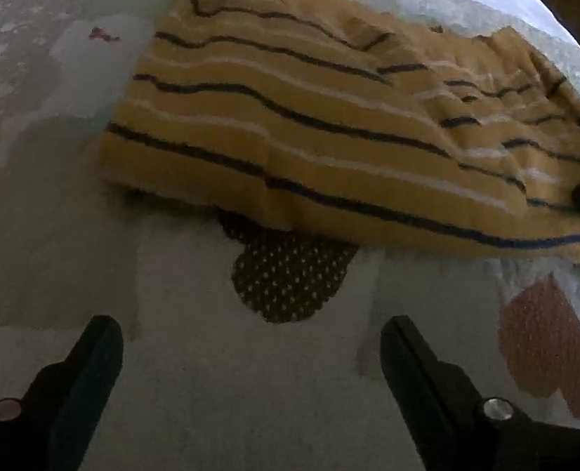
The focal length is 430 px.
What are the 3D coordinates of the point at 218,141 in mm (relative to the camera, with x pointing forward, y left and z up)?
(197, 33, 44)

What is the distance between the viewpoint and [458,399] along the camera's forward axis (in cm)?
8.3

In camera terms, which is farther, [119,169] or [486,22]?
[486,22]

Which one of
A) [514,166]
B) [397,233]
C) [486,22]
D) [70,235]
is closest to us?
[70,235]

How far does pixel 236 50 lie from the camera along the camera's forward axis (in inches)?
8.94

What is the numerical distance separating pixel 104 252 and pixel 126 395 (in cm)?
6.6

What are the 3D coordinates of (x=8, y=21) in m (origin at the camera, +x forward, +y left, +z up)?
(0.254, 0.216, 0.165)

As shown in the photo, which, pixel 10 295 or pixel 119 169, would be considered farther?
pixel 119 169

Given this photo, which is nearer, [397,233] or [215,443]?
[215,443]

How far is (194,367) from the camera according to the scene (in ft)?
0.531

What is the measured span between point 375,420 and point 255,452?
52 millimetres

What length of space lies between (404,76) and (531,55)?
8.15 inches

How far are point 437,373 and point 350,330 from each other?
10.2 cm

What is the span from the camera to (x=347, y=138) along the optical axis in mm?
220

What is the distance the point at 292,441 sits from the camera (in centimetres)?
15.5

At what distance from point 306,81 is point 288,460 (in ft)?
0.618

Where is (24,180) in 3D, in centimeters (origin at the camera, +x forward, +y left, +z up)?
(18.7, 13.2, 2.7)

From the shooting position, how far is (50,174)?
0.194 meters

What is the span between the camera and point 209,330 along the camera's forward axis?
173 mm

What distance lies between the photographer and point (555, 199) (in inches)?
10.61

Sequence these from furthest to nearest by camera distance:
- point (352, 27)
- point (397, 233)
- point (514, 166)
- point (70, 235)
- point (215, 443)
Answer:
point (352, 27), point (514, 166), point (397, 233), point (70, 235), point (215, 443)

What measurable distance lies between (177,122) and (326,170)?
0.076 m

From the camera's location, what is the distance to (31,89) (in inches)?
8.84
